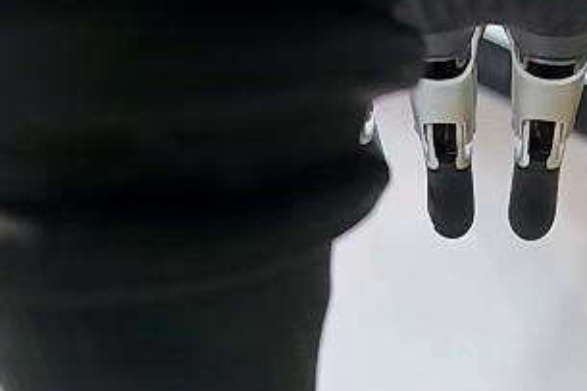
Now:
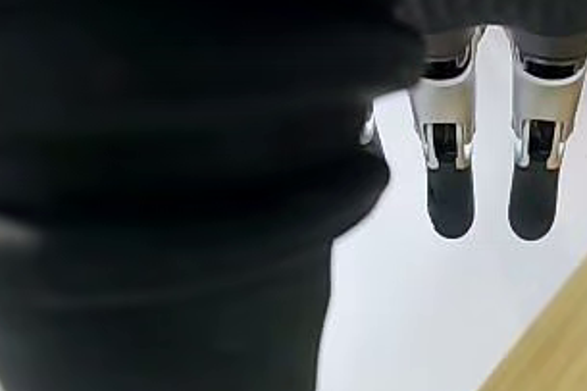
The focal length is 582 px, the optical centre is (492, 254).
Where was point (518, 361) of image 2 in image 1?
out of view
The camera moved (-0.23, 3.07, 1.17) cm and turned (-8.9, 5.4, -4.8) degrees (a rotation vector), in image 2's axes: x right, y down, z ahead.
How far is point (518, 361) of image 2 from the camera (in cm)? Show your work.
In image 1: out of view, so can't triangulate
Depth by eye ≈ 23.9 cm
